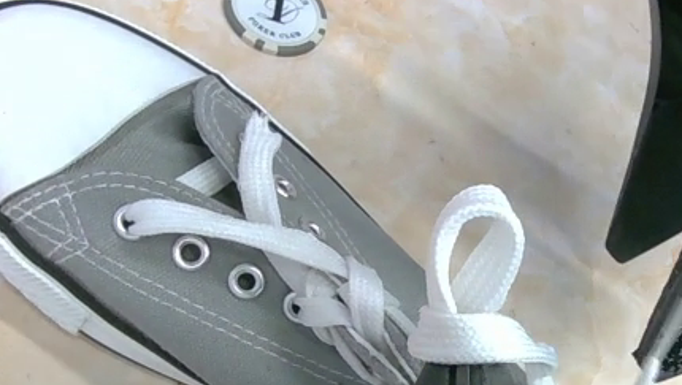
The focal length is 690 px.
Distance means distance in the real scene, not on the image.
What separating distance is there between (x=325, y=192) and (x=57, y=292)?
7.8 cm

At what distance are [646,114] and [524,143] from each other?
71mm

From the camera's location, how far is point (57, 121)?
0.20 meters

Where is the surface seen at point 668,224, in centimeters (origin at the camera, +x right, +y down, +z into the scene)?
(12.8, 1.2, 25.1)

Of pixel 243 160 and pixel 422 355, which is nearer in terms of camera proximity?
pixel 422 355

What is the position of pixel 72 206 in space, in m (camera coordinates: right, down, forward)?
(-0.067, 0.004, 0.189)

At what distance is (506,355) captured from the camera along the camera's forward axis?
121 mm

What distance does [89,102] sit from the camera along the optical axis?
0.663 ft

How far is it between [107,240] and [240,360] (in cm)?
4.6

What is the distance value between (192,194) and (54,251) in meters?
0.04

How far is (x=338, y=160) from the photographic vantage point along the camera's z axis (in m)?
0.27

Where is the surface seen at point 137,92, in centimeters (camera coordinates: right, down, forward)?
(-5.5, -2.7, 20.8)

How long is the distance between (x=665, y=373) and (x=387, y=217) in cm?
11.5

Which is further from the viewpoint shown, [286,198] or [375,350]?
[286,198]

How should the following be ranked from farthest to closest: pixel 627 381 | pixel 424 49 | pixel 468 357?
1. pixel 424 49
2. pixel 627 381
3. pixel 468 357

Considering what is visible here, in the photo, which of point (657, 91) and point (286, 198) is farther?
point (657, 91)

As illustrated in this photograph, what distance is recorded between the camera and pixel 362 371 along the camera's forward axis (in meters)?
0.18

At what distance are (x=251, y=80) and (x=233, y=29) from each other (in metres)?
0.02

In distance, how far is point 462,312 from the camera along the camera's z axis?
0.13 metres

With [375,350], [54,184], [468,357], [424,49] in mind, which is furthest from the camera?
[424,49]

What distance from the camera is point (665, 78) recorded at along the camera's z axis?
0.736 feet

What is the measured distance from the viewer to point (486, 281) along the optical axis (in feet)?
0.44

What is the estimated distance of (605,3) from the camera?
0.36 metres
